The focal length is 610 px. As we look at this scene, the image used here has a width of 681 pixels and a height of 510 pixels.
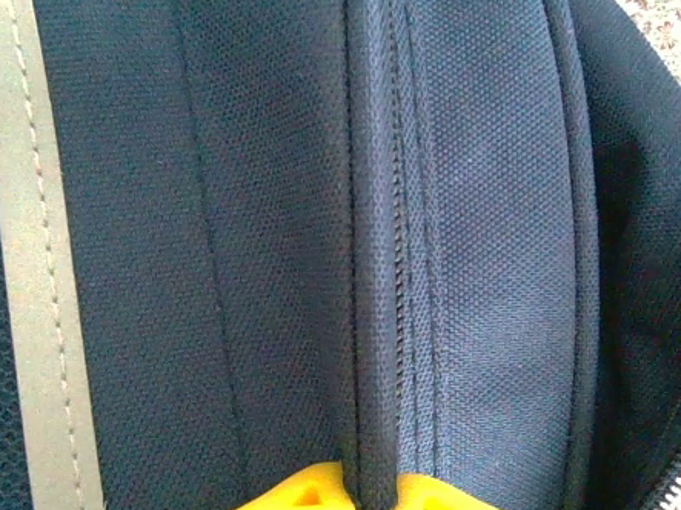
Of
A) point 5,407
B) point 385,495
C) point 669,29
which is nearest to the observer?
point 385,495

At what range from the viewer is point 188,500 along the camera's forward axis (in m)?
0.106

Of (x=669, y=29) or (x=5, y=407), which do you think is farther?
(x=669, y=29)

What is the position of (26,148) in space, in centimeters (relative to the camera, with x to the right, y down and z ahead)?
(-5.4, -1.8, 10.7)

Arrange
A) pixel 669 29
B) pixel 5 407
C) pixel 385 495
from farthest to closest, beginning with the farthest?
1. pixel 669 29
2. pixel 5 407
3. pixel 385 495

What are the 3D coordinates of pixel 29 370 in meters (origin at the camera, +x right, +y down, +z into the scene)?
(-0.053, 0.020, 0.104)

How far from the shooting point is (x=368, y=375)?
0.078m

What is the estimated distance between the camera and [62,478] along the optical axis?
0.104 m

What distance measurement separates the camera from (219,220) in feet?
0.350

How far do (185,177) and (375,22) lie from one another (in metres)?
0.046

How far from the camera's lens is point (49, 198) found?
0.108 m

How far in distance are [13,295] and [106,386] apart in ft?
0.072

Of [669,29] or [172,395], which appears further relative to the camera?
[669,29]

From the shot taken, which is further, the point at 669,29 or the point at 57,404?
the point at 669,29

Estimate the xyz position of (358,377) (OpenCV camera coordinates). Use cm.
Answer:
(0.2, 1.6, 7.9)

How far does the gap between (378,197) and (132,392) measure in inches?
2.32

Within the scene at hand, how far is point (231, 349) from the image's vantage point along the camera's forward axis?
0.346ft

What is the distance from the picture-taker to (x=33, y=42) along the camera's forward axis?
109mm

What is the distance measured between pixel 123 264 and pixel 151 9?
0.152 feet

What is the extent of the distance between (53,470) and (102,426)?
1.1 cm

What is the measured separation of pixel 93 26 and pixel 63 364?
60 millimetres

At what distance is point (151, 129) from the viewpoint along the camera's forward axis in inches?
4.37

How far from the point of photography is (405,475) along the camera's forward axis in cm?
8.6
